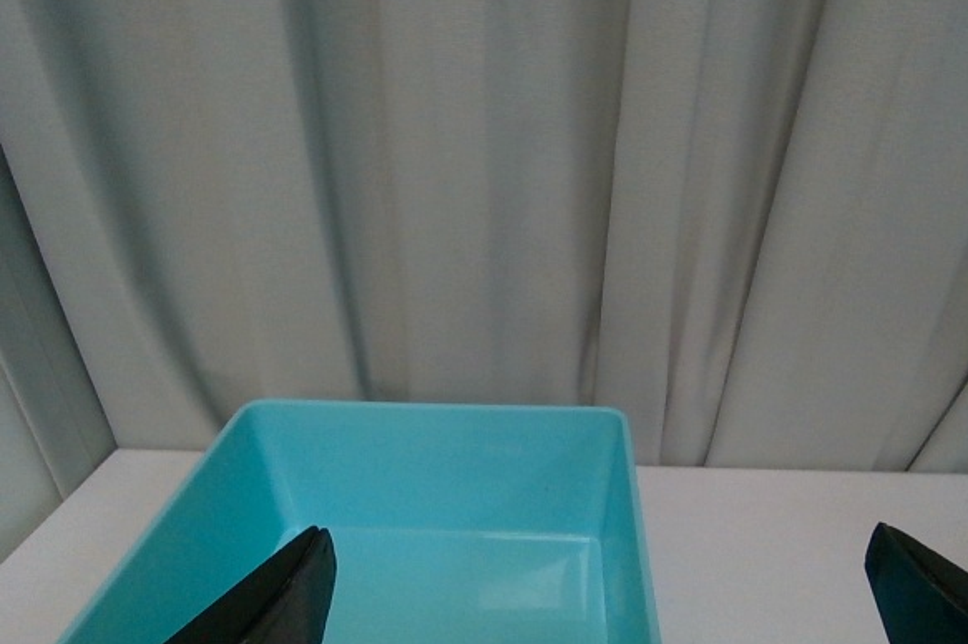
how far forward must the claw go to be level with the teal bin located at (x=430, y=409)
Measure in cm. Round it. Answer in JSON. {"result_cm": 27}
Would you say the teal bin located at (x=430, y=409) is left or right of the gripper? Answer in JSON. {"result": "left"}
